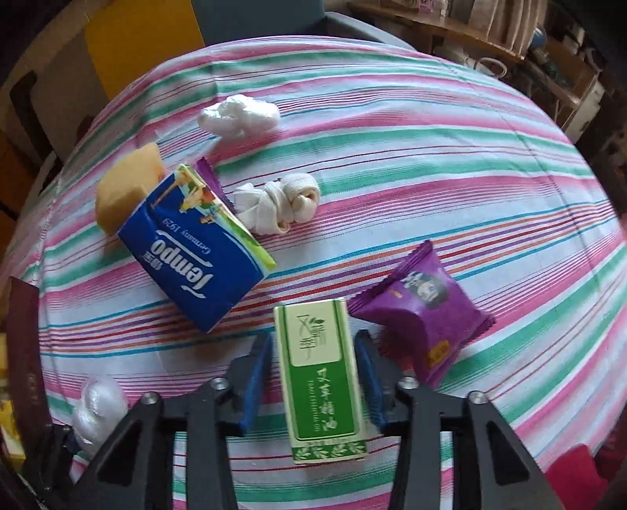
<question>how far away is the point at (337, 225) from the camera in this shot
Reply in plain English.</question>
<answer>From the viewpoint of this photo, the point at (337, 225) is 0.145 metres away.</answer>
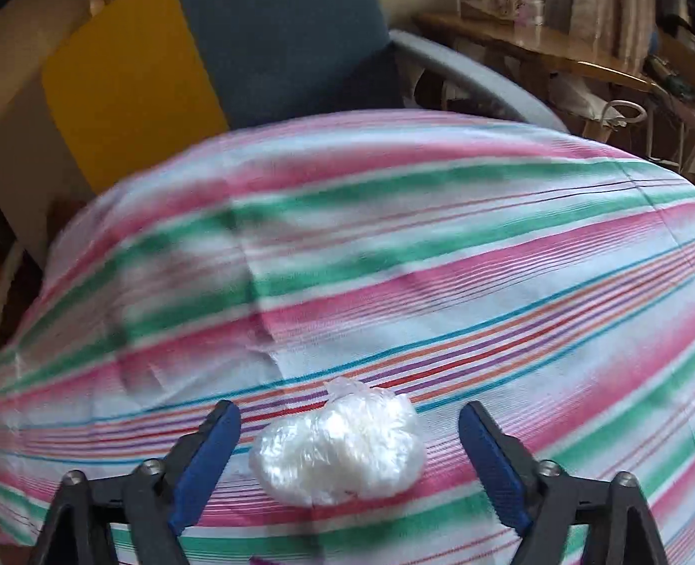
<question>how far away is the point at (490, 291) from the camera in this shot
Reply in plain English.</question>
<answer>From the viewpoint of this photo, the point at (490, 291) is 0.155 metres away.</answer>
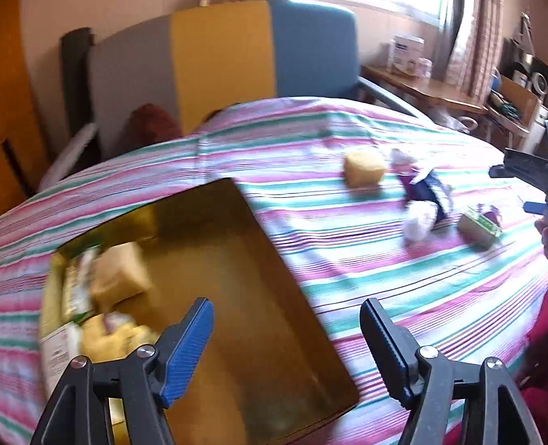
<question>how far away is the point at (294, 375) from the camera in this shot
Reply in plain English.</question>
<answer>From the viewpoint of this photo, the point at (294, 375) is 0.191 metres away.</answer>
